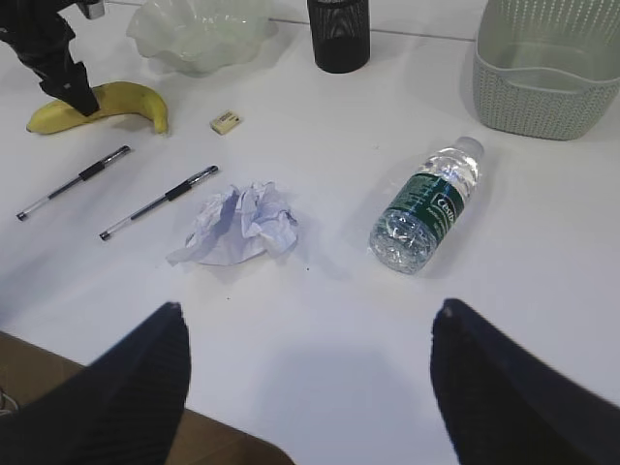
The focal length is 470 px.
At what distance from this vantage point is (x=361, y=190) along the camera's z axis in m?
0.529

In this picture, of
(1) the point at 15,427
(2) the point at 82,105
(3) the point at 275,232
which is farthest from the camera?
(2) the point at 82,105

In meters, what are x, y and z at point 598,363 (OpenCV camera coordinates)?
(0.230, 0.121, 0.386)

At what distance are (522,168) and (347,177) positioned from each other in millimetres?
190

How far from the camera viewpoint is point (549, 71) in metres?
0.458

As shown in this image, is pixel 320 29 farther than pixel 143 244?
Yes

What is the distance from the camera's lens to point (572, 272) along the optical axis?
17.21 inches

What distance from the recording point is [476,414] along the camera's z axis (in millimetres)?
93

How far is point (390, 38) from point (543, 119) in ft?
0.905

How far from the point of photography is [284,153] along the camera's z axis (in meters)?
0.580

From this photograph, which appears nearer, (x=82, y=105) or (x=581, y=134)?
(x=581, y=134)

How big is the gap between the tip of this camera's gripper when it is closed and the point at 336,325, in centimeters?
32.4

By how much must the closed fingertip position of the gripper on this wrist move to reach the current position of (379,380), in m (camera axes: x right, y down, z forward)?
(0.058, 0.114, 0.279)

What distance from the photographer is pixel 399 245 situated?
42.6 centimetres

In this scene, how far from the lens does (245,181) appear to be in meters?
0.560

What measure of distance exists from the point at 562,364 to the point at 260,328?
25.8 centimetres

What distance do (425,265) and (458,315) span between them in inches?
14.32

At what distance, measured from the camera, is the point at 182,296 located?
1.558 ft

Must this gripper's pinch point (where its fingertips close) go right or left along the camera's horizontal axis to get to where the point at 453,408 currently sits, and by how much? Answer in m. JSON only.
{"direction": "right", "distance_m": 0.032}

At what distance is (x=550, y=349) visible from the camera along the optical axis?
398 mm

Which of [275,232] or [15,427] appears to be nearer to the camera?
[15,427]

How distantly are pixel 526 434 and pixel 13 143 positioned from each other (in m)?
0.753

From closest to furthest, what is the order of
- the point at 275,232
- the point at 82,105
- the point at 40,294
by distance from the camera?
1. the point at 275,232
2. the point at 40,294
3. the point at 82,105

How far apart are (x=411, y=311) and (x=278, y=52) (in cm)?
45.3

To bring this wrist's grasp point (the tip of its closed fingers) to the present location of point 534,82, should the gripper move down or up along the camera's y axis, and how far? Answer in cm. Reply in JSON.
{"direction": "up", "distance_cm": 15.6}

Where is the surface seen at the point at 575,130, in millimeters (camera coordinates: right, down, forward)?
(284, -90, 515)

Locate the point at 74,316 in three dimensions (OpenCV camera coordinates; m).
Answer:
(-0.238, 0.102, 0.479)
